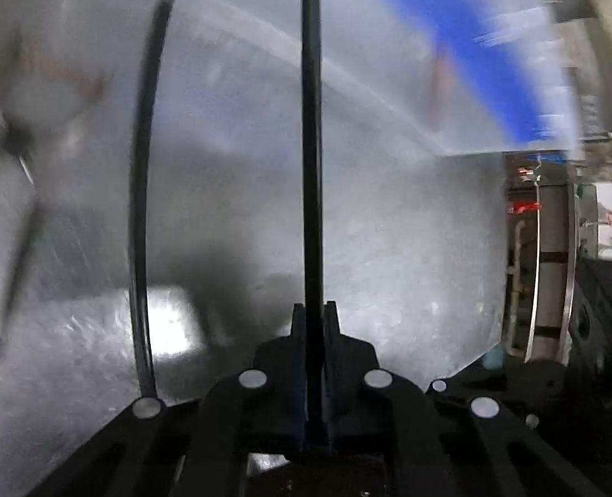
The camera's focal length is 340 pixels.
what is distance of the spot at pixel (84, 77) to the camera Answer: Approximately 0.103 m.
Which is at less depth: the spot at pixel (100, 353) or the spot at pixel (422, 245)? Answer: The spot at pixel (100, 353).
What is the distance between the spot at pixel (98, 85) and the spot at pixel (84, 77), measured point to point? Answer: Approximately 0.007 m.
